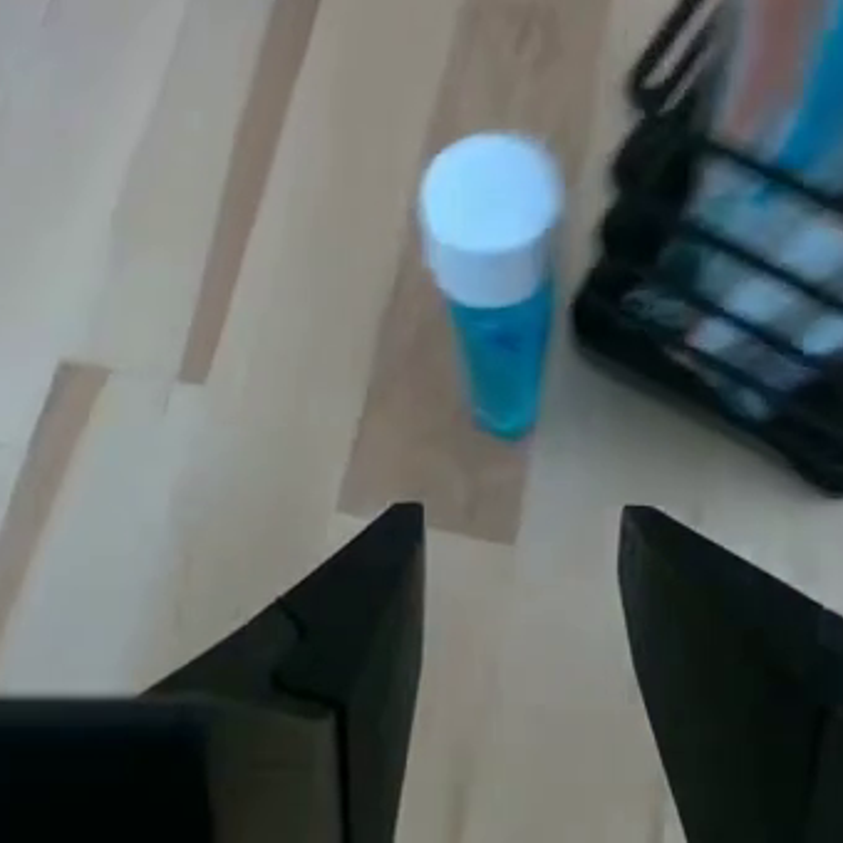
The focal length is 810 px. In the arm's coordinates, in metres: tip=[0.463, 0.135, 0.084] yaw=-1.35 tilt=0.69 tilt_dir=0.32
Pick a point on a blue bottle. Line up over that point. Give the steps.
Blue bottle: at (492, 177)
Where the gripper would land: (520, 596)
Offset right in the picture ≈ -0.004 m
Offset up in the picture ≈ 0.057 m
Picture right, in the arm's axes = (cos(yaw), sin(yaw)) = (cos(-1.35), sin(-1.35)) = (0.219, -0.976)
Picture up, in the arm's axes = (-sin(yaw), cos(yaw)) = (0.976, 0.219)
Move = offset right × picture right + offset up × picture up = -0.004 × (0.219, -0.976) + 0.057 × (0.976, 0.219) = (0.055, 0.016) m
Target = tip + move = (0.463, 0.135) + (0.055, 0.016) = (0.518, 0.151) m
Length of the move = √(0.055² + 0.016²) = 0.057 m
Lined up already (within 0.02 m)? 0.057 ≥ 0.02, so no
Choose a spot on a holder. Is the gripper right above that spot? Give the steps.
Holder: at (829, 422)
Where the gripper would land: (520, 596)
Offset right in the picture ≈ 0.068 m
Offset up in the picture ≈ 0.034 m
Picture right, in the arm's axes = (cos(yaw), sin(yaw)) = (cos(-1.35), sin(-1.35)) = (0.219, -0.976)
Picture up, in the arm's axes = (-sin(yaw), cos(yaw)) = (0.976, 0.219)
Move = offset right × picture right + offset up × picture up = 0.068 × (0.219, -0.976) + 0.034 × (0.976, 0.219) = (0.048, -0.059) m
Target = tip + move = (0.463, 0.135) + (0.048, -0.059) = (0.511, 0.076) m
Length of the move = √(0.048² + (-0.059)²) = 0.076 m
Lined up (within 0.02 m)? 0.076 ≥ 0.02, so no
